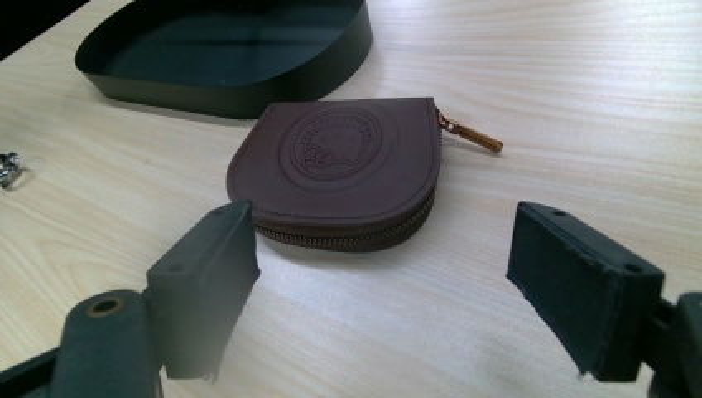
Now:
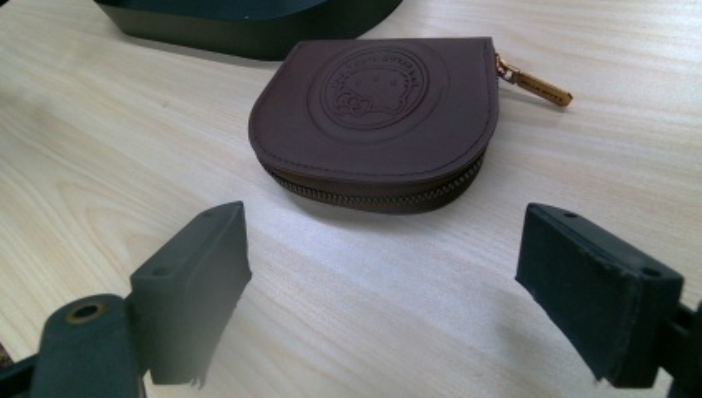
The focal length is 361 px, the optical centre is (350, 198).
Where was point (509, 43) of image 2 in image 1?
[451, 100]
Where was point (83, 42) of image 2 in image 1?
[66, 106]
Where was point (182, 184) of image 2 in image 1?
[164, 236]
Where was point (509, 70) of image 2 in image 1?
[450, 123]
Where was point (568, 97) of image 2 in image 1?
[500, 144]
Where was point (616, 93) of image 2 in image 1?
[539, 139]
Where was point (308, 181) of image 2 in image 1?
[281, 227]
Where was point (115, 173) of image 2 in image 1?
[97, 228]
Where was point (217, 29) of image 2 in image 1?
[196, 93]
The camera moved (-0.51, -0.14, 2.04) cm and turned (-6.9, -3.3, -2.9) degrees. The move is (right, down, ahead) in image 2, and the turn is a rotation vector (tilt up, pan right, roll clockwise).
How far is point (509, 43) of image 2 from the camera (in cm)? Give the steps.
Match in image 1: (451, 100)
Lens distortion: small
Corrected for the turn = (451, 100) rotated by (6.9, 3.3, 2.9) degrees = (485, 55)
Parallax in x = 485 − 509 = -24 px
Pixels from centre = 485 − 350 = 135 px
Depth = (focal length × move right − pixels from centre × move ahead) ÷ parallax = (361 × (-0.51) − 135 × 2.04) ÷ (-24) = (-184.11 − 275.4) ÷ (-24) = -459.51 ÷ (-24) = 19.1 cm
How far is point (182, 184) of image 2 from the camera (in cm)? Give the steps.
Match in image 1: (164, 236)
Lens distortion: small
Corrected for the turn = (164, 236) rotated by (6.9, 3.3, 2.9) degrees = (190, 183)
Parallax in x = 190 − 182 = 8 px, too small to triangulate
Depth by eye ≈ 19.6 cm
